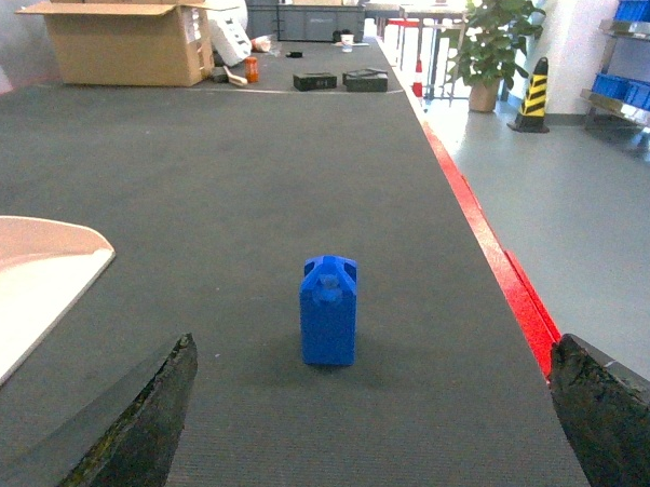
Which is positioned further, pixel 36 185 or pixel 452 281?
pixel 36 185

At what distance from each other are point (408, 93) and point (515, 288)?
1.061 meters

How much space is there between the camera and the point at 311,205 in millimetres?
678

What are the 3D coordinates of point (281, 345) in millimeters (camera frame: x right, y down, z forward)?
(-41, 94, 398)

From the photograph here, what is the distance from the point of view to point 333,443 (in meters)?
0.311

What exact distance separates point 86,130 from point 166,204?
523 mm

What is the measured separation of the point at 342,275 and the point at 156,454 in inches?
10.33

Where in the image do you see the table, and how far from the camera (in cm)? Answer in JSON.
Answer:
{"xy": [248, 178], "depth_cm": 78.1}

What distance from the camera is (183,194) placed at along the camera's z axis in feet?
2.345

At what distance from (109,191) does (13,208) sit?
0.450 ft

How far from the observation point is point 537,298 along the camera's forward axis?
461mm

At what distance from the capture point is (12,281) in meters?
0.485

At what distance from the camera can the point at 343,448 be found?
30.7 cm

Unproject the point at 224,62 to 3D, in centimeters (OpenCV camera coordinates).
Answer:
(-43.4, -78.1, 186.8)

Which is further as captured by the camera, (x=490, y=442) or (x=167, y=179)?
(x=167, y=179)

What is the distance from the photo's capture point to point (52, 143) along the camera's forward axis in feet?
3.126

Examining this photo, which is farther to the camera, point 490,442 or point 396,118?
point 396,118

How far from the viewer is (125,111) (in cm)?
118.8
